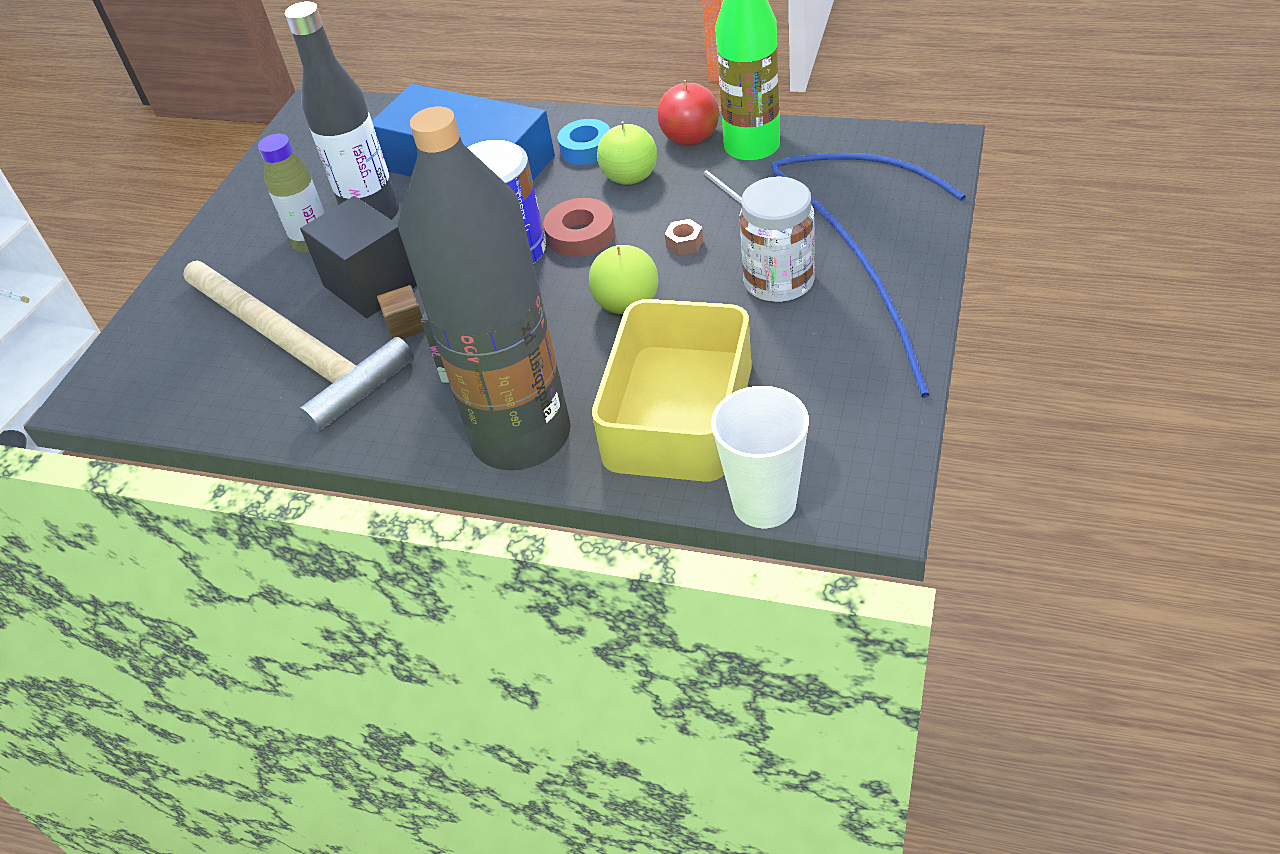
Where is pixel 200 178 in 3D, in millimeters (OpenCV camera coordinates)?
(-1068, -604, 2855)

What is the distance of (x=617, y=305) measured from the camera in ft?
3.494

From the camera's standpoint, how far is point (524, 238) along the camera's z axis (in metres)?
0.850

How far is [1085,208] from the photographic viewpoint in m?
2.407

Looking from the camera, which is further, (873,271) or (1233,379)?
(1233,379)

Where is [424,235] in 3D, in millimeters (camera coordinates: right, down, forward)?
(-149, -132, 811)

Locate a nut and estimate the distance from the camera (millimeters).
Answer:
(683, 237), 1135 millimeters

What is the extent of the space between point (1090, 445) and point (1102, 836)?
691mm

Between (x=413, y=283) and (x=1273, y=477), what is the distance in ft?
4.843

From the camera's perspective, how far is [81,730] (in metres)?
0.916

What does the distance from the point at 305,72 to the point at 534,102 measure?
1.033 ft

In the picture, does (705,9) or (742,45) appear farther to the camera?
(705,9)

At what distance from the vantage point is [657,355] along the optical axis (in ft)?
3.443

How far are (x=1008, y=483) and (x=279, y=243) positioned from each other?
4.143 feet

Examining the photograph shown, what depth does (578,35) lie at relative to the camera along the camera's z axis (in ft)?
10.205

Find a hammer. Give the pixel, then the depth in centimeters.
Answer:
(306,349), 107.7 centimeters

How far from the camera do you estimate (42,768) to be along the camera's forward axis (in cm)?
102.1

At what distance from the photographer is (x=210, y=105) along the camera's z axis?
2992 millimetres

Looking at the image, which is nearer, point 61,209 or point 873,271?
point 873,271
